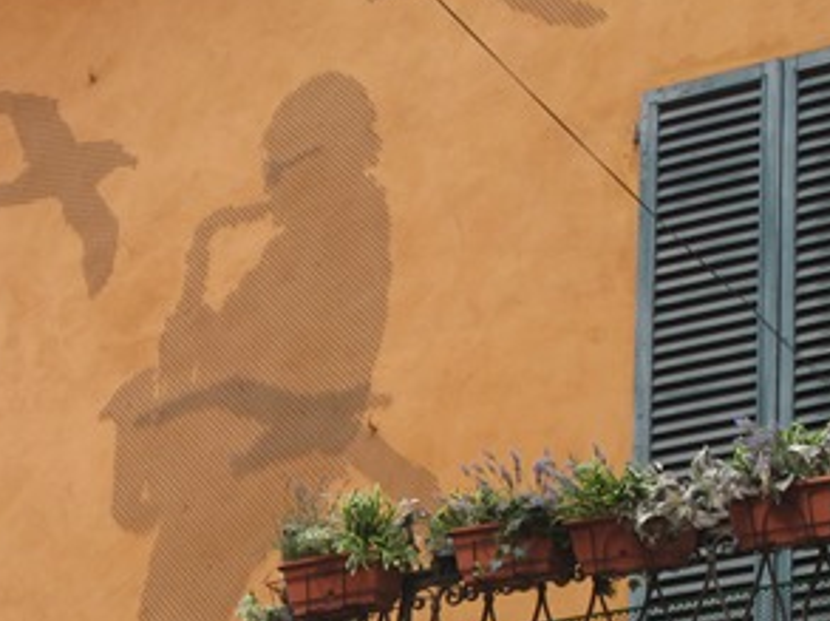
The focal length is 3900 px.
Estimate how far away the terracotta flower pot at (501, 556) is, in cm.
1107.0
